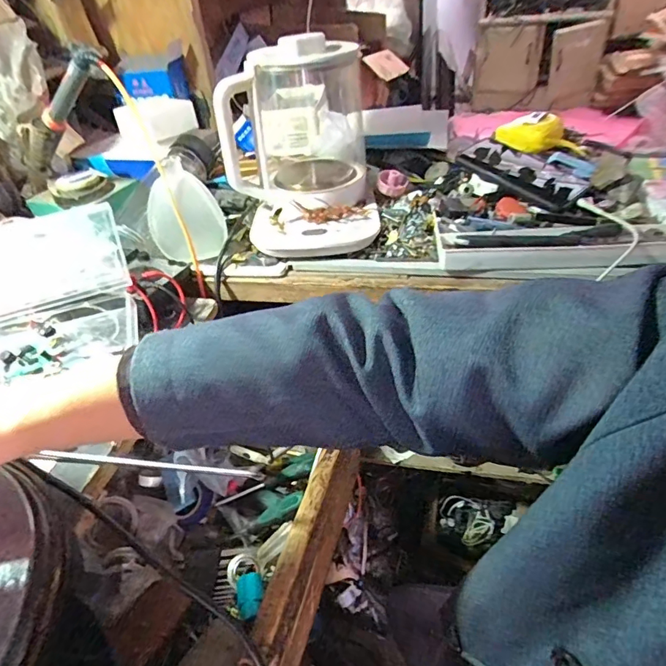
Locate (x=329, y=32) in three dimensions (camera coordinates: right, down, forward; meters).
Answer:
(-0.012, -1.074, 1.718)

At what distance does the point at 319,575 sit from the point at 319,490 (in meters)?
0.103

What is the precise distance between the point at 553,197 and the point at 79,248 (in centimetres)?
56.1

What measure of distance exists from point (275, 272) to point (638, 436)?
1.530 feet

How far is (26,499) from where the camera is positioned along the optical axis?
0.330 m

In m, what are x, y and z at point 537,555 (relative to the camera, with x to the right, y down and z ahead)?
(0.117, 0.127, 0.275)

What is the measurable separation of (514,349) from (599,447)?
6.3cm

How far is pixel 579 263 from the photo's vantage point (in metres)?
0.534

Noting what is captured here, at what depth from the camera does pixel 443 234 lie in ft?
1.934

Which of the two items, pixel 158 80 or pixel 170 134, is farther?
pixel 158 80

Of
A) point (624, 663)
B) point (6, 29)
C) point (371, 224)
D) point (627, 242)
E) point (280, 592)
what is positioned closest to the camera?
point (624, 663)

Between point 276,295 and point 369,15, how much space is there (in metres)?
1.858

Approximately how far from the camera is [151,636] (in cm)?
46.6

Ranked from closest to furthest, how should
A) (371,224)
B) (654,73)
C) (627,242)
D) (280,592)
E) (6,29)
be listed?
(280,592) → (627,242) → (371,224) → (6,29) → (654,73)

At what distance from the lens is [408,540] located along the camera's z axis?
1028 mm

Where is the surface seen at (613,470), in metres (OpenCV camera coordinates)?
(0.134, 0.066, 0.230)

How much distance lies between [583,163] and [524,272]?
0.221 meters

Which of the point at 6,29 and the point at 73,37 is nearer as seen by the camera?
the point at 6,29

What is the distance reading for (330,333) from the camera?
11.95 inches

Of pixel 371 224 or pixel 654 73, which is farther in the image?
pixel 654 73

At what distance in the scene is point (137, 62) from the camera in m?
0.986

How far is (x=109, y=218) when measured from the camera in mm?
553

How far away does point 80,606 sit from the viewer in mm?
465
